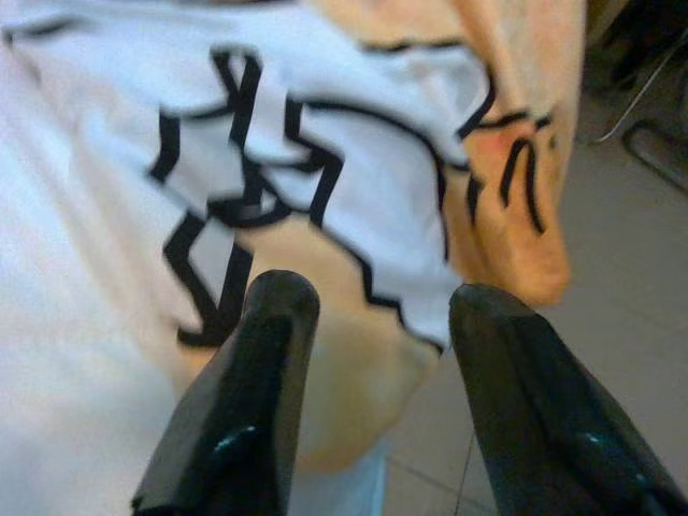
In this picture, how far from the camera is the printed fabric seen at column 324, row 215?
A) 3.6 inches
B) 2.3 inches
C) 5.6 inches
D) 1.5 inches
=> C
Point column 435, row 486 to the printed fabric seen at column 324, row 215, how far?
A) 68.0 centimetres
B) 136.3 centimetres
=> A
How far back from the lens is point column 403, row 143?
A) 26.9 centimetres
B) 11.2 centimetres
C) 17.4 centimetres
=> C
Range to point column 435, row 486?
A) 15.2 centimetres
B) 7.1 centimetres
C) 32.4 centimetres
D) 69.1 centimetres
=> D
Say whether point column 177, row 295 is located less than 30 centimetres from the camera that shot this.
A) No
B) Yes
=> B
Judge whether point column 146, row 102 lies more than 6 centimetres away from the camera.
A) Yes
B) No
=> A
